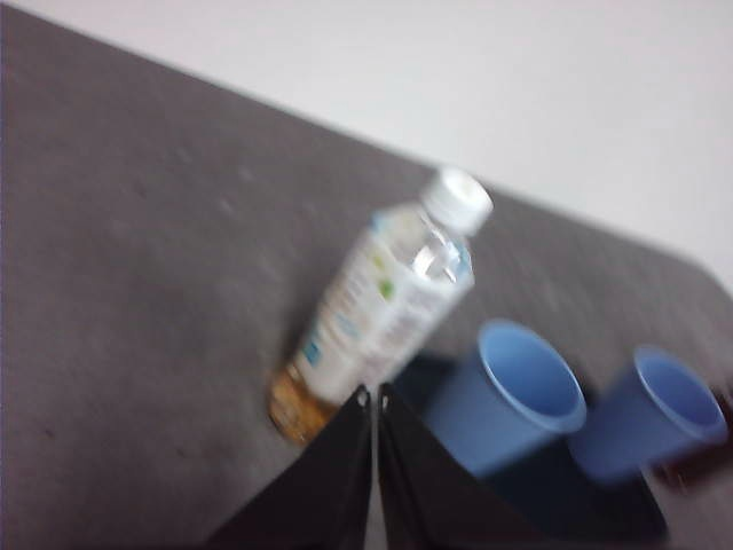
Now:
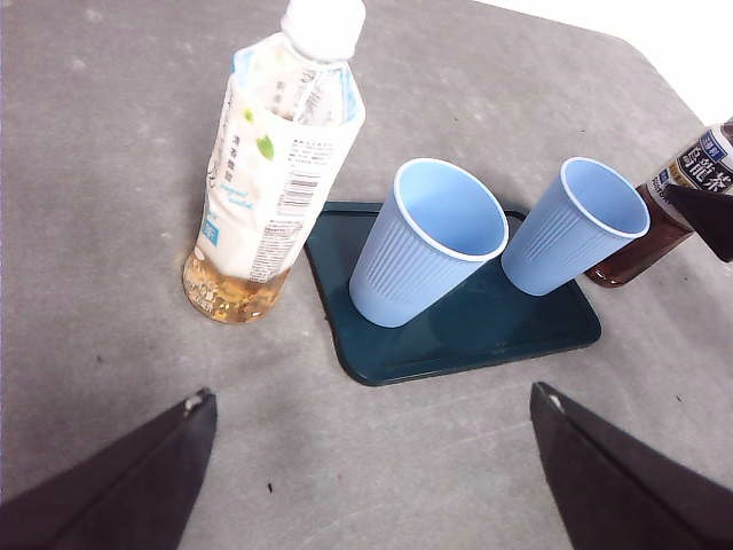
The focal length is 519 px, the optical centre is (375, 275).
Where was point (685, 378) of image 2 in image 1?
out of view
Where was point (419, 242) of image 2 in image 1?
[496, 396]
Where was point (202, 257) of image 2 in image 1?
[296, 377]
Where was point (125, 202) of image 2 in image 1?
[236, 319]
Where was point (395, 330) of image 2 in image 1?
hidden
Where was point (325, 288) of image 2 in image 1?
hidden
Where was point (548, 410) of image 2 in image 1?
on the gripper
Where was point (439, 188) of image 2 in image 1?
[518, 356]
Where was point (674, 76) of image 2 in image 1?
out of view
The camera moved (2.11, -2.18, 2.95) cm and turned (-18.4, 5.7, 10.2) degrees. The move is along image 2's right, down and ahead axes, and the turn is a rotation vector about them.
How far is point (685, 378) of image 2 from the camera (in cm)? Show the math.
Same point in image 1: out of view, so can't triangulate
Estimated depth ≈ 52.5 cm
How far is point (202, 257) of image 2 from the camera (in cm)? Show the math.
Same point in image 1: (296, 377)
Lens distortion: small
Without the rotation = (296, 377) rotated by (18.4, -5.7, -10.2) degrees = (248, 227)
Disparity in x = 248 − 202 = 46 px
Pixels from centre = 248 − 375 = -127 px
Depth = (focal length × move right − pixels from centre × move ahead) / disparity = (519 × 2.11 − (-127) × 2.95) / 46 = (1095.09 − (-374.65)) / 46 = 1469.74 / 46 = 32.0 cm
